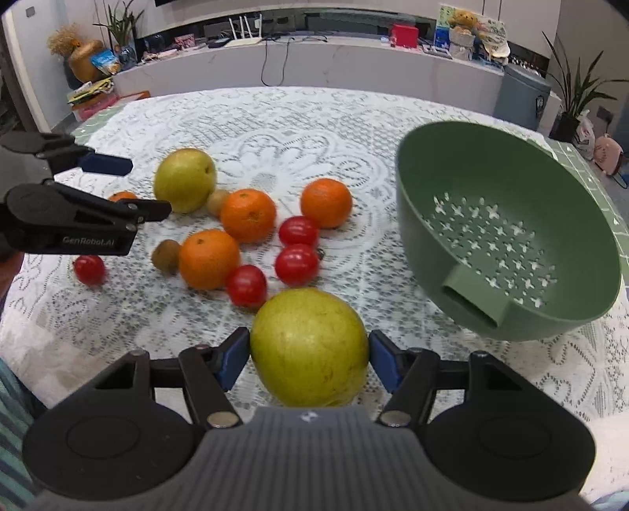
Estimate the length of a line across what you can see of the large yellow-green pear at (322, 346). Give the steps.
Actual span ≈ 5.4 cm
Edges: (251, 350), (368, 344)
Span in the image = √((368 - 251)² + (350 - 344)²) = 117 px
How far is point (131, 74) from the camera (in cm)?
138.8
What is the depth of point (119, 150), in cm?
38.1
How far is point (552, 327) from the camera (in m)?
0.12
